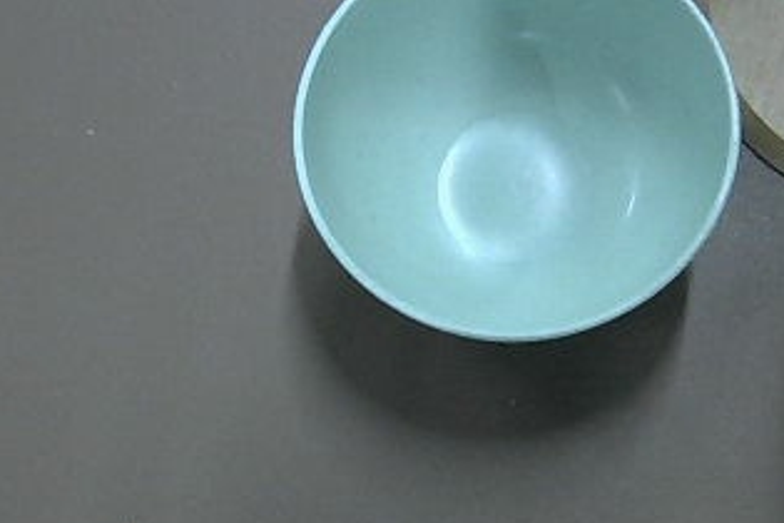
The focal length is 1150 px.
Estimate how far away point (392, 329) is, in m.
0.39
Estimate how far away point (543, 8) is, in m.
0.38
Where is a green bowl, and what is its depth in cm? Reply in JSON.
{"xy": [518, 95], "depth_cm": 39.3}
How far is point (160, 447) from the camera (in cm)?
38.9
